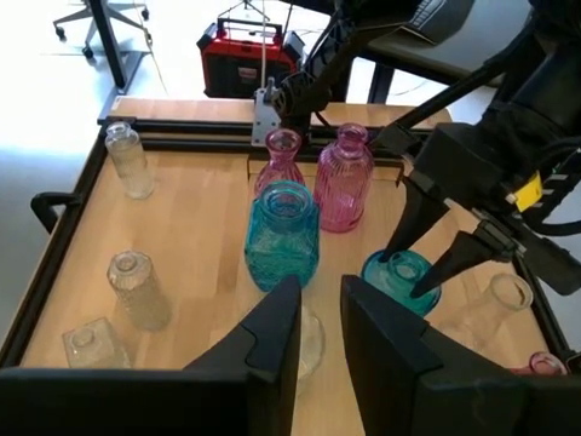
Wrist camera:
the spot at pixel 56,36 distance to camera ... 2666 millimetres
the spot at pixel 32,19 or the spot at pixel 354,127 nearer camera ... the spot at pixel 354,127
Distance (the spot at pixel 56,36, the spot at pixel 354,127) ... 3050 millimetres
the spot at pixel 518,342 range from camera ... 550 millimetres
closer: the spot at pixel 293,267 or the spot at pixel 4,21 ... the spot at pixel 293,267
